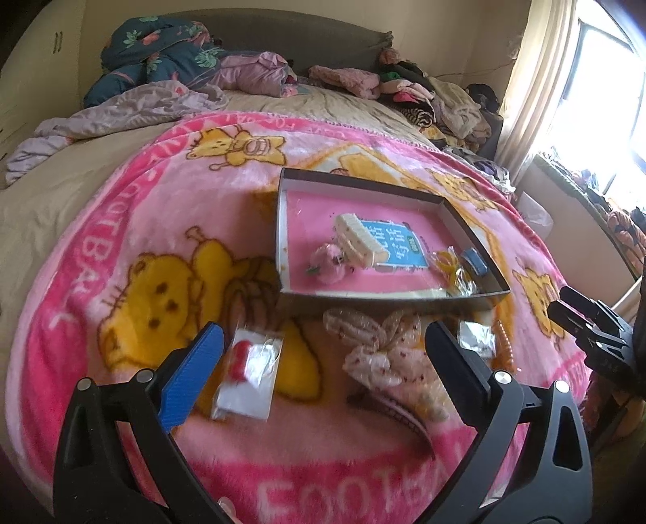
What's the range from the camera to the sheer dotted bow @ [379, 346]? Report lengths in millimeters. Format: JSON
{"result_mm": 197}
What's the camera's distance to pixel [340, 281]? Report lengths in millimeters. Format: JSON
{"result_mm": 265}
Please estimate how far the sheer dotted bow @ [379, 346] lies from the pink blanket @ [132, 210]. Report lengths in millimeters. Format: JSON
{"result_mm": 341}
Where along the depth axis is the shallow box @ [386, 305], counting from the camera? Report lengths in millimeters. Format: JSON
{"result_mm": 215}
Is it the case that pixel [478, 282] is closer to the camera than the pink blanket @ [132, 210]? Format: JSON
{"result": false}
